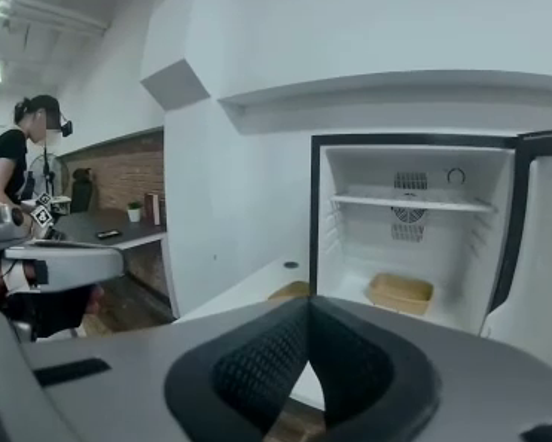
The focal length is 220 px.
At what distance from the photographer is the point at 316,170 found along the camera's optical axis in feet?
1.53

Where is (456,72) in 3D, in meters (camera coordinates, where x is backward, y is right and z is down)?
(-0.442, 0.523, -0.434)

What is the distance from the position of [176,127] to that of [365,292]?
3.839 ft

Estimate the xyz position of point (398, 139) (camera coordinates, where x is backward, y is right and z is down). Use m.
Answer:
(-0.361, 0.227, -0.151)

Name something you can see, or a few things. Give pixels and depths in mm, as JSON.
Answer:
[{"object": "container", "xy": [399, 292], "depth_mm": 548}]

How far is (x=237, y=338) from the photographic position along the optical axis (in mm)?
78

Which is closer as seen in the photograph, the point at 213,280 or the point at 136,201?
the point at 213,280

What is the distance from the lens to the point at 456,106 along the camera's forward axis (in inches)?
22.12

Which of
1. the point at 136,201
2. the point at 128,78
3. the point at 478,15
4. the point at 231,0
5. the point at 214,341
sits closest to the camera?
the point at 214,341

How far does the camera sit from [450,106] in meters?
0.57

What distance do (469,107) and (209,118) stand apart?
1.06 m

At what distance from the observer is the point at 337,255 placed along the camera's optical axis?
1.957ft

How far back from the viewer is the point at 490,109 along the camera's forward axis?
496 millimetres

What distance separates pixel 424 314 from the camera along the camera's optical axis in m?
0.49

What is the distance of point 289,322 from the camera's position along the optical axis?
0.10 m

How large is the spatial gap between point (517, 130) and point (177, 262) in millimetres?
1721

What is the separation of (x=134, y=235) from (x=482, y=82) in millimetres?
1949

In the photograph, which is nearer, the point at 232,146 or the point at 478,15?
the point at 478,15
